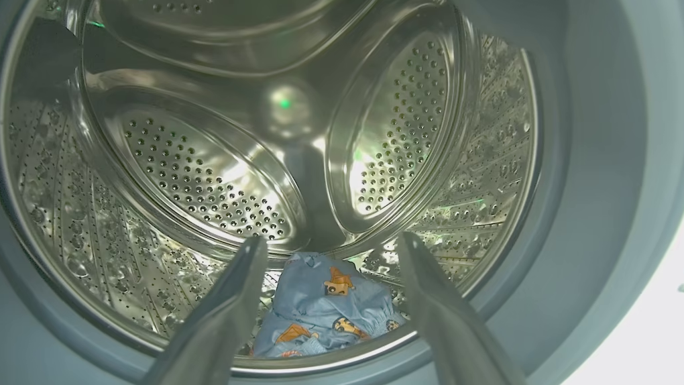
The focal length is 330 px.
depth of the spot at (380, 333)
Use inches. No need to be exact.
roughly 11 inches
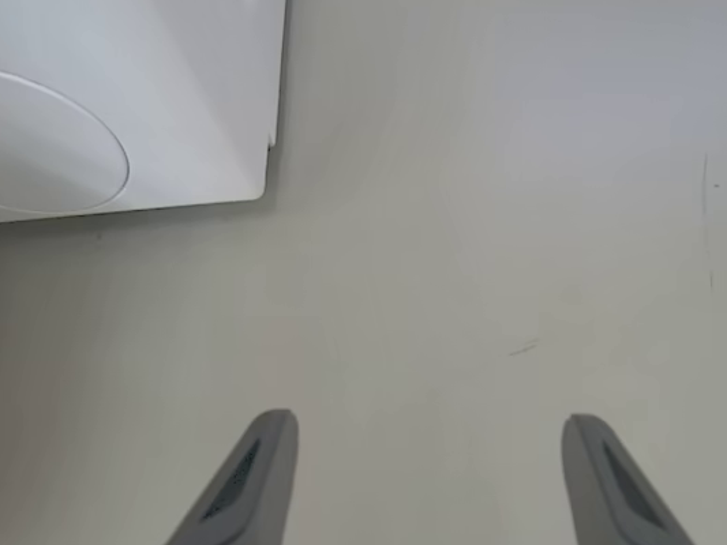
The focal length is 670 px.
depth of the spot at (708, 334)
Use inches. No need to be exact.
roughly 12 inches
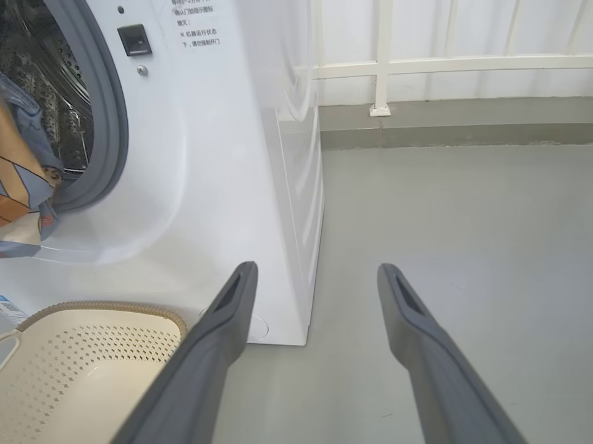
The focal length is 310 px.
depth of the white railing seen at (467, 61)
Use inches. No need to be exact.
roughly 34 inches
